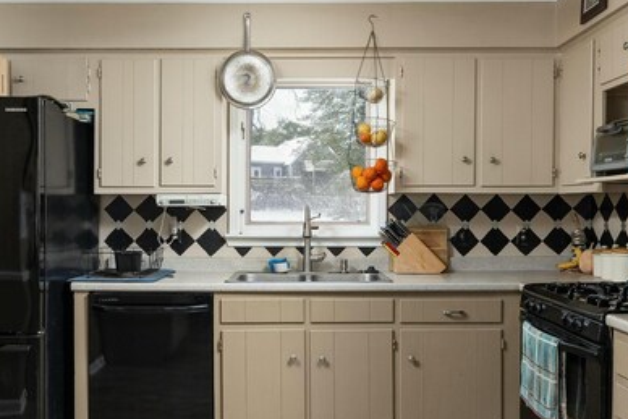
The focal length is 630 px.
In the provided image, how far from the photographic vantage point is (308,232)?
141 inches

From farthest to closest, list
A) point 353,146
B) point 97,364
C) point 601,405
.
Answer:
point 353,146
point 97,364
point 601,405

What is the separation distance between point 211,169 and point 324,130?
0.71m

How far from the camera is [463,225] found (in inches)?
149

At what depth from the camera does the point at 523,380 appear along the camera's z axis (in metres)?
2.83

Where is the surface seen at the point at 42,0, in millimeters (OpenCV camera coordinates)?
(-1487, -1143, 3482)

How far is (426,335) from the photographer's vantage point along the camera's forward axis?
124 inches

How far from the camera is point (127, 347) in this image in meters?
3.13

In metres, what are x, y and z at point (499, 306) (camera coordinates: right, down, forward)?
(0.92, 0.48, 3.14)

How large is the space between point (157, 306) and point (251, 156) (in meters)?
1.07

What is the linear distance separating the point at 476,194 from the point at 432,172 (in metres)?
0.40

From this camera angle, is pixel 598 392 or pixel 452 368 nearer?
pixel 598 392

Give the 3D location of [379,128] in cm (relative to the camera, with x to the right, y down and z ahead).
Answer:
(37, -46, 362)

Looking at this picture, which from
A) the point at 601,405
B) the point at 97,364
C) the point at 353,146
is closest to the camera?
the point at 601,405

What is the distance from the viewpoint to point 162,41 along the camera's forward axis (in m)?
3.49

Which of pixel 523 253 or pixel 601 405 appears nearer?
pixel 601 405

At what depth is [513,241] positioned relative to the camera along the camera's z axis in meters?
3.79

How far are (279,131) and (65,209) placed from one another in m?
1.26

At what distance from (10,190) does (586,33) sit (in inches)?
115

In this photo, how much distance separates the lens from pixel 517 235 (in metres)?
3.80

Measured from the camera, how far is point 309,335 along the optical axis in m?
3.14

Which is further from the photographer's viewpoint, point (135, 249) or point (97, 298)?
point (135, 249)

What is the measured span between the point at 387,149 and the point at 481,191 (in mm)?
574
